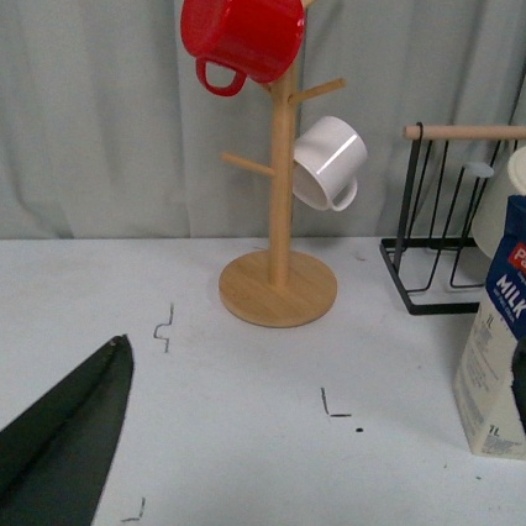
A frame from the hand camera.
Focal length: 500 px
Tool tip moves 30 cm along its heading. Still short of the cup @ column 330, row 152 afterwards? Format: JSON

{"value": true}

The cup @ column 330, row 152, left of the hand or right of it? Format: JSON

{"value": "right"}

